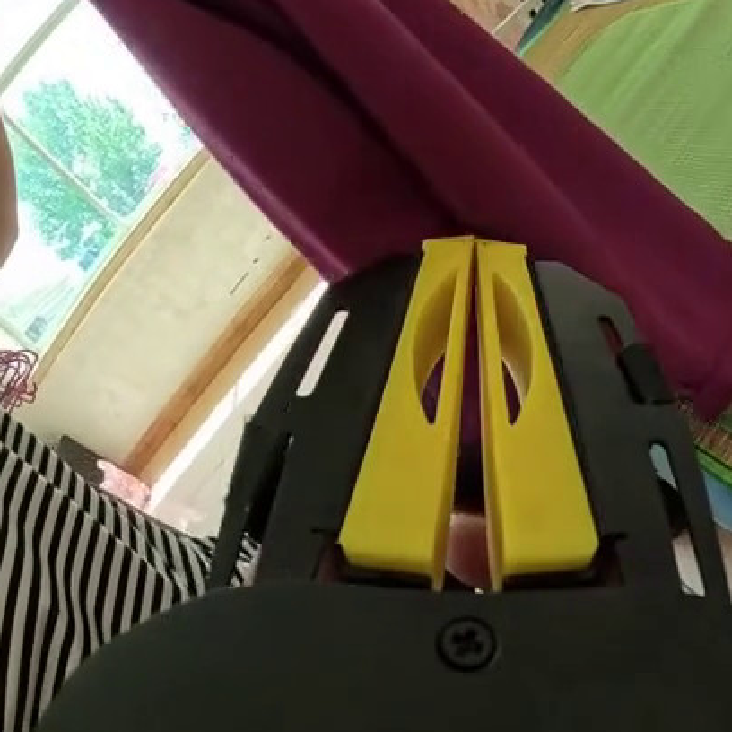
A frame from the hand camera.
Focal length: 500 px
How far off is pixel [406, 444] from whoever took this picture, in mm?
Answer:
About 77 mm from the camera.
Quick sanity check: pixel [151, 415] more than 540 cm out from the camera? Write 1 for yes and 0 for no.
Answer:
0
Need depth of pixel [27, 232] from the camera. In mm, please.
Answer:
It's roughly 3050 mm from the lens.
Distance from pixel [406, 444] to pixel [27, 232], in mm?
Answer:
Looks like 3889 mm.
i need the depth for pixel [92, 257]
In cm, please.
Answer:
Close to 319.5 cm.
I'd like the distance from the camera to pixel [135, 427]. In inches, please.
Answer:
Somewhere near 139.8 in.
